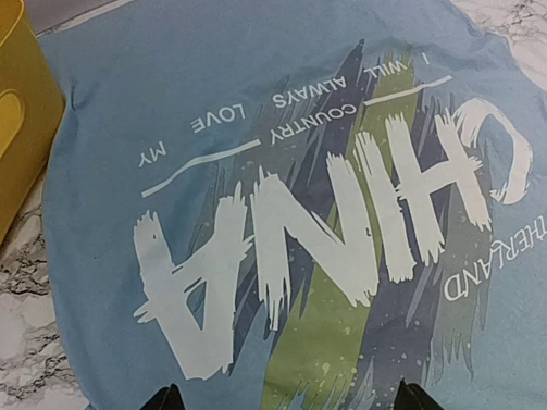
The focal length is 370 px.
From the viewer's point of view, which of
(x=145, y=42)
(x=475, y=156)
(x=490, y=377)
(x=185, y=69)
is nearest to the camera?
(x=490, y=377)

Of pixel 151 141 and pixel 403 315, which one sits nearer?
pixel 403 315

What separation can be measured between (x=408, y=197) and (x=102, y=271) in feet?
0.699

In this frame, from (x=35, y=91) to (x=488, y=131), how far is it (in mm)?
358

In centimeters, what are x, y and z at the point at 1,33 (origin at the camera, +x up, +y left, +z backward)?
(14.4, 22.7, -22.6)

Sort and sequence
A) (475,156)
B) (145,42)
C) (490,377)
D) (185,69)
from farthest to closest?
(145,42)
(185,69)
(475,156)
(490,377)

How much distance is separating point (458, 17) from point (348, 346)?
1.232 feet

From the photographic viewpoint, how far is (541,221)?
232 millimetres

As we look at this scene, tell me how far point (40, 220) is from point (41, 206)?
1.1 cm

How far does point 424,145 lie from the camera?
0.264 m

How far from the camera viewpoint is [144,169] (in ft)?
0.845

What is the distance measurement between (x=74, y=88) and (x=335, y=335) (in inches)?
11.82

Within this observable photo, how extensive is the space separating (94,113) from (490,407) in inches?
14.49

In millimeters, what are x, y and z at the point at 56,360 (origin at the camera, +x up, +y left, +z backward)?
(-100, 143, -196)

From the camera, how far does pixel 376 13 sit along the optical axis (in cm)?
34.6

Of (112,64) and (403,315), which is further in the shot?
(112,64)

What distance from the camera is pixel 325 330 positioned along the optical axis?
0.203 metres

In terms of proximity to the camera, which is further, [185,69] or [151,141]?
[185,69]

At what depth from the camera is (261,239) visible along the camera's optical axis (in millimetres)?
231

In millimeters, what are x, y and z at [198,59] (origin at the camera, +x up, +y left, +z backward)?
(132, 68, -311)

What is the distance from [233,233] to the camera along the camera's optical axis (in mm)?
234

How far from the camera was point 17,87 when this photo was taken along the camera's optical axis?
197mm

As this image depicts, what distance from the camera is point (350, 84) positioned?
0.293 meters
